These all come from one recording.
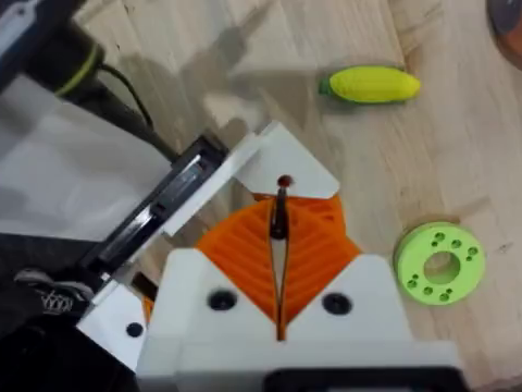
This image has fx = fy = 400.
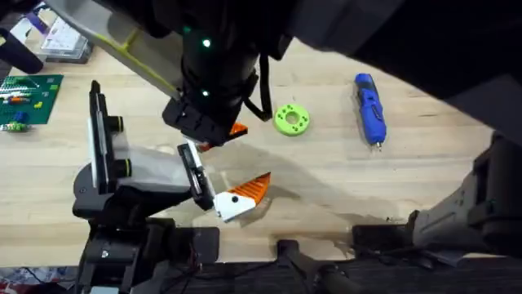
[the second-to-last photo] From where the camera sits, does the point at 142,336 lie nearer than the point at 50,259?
yes

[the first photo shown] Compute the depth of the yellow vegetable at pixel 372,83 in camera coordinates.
34.0 cm

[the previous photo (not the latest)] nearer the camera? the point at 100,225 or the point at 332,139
the point at 100,225

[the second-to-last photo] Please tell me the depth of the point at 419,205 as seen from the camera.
39.7 cm

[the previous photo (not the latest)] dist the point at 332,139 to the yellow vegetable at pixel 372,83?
6.5 cm

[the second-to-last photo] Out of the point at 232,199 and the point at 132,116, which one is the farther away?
the point at 232,199

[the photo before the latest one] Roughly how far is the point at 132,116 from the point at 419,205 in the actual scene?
29.6 cm

